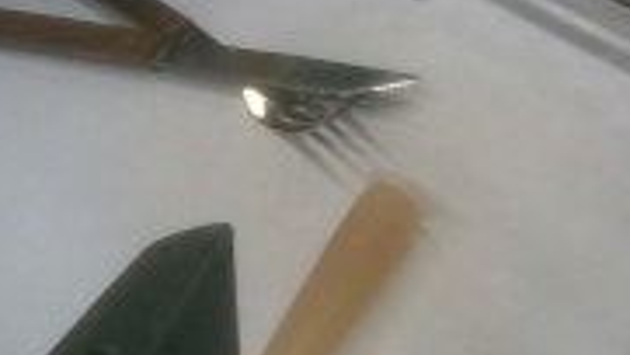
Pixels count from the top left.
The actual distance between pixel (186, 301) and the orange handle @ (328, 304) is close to 117 mm.
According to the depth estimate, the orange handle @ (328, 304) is 198 mm from the camera.
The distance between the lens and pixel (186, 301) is 85 mm.
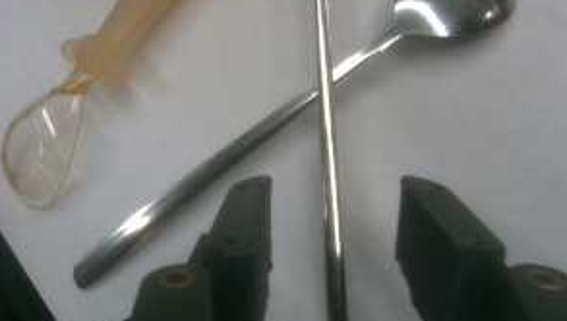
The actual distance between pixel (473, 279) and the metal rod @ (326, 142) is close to 80 mm.
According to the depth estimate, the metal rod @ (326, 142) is 142 mm from the camera.
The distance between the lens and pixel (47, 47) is 167 mm.
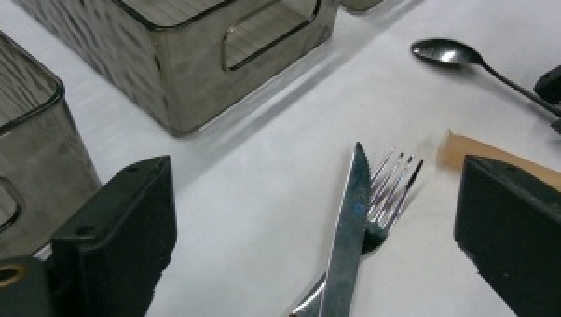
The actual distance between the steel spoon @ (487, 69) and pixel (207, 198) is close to 217 mm.
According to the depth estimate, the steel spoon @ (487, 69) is 286 mm from the camera.
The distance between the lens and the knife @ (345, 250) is 195 mm.
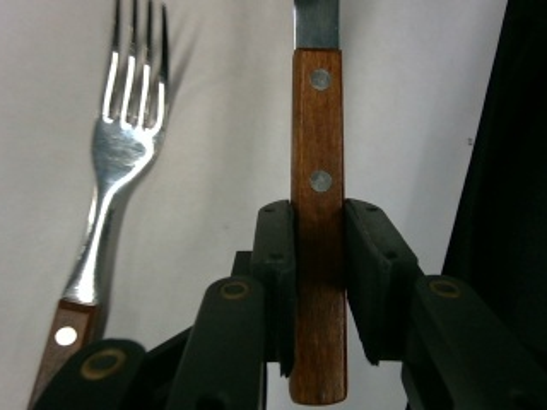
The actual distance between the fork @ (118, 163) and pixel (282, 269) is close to 95 mm.
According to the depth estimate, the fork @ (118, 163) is 138 mm from the camera.
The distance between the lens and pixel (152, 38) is 142 mm.
